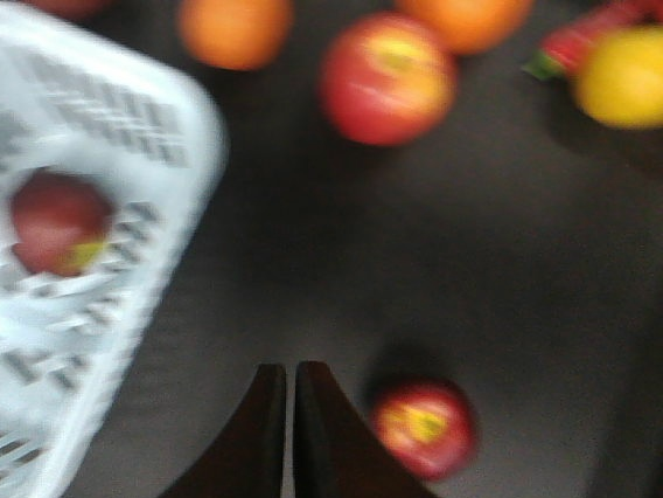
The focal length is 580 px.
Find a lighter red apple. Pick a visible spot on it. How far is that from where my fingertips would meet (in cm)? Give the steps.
Where the fingertips would meet: pixel (290, 405), depth ~ 12.0 cm
Lighter red apple: pixel (385, 76), depth ~ 37.5 cm
Forward = object depth - fingertip depth = 37.5 - 12.0 = 25.5 cm
Right of the fingertips ~ 6.2 cm
Down from the fingertips ~ -14.9 cm
Straight-line distance = sqrt(forward**2 + right**2 + down**2) = sqrt(25.5**2 + 6.2**2 + (-14.9)**2) = 30.2 cm
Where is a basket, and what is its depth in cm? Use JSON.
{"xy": [167, 130], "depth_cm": 36.5}
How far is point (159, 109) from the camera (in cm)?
34.3
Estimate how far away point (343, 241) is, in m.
0.432
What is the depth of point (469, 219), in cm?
43.9
